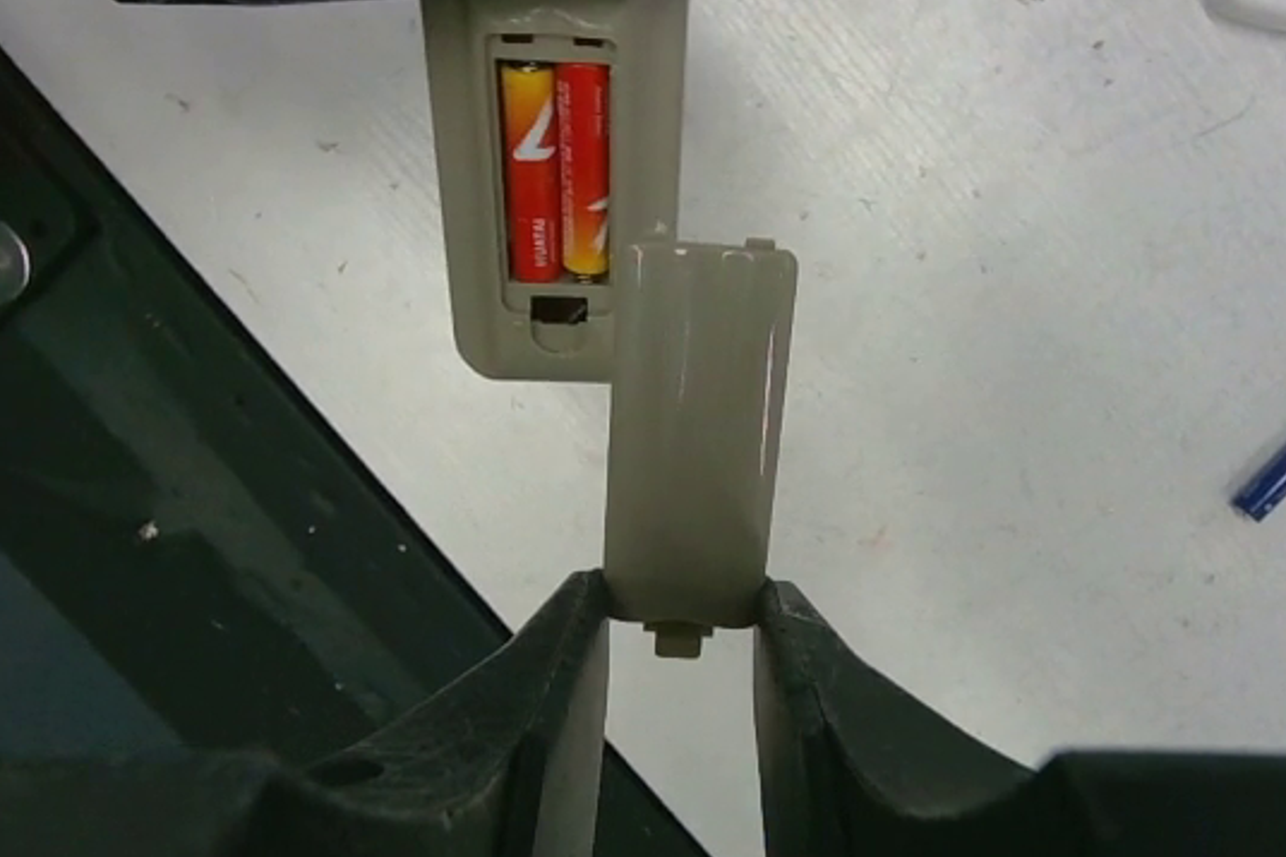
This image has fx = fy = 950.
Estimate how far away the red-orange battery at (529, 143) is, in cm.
18.5
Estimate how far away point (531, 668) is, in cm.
9.9
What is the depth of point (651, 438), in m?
0.130
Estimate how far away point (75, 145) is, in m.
0.322
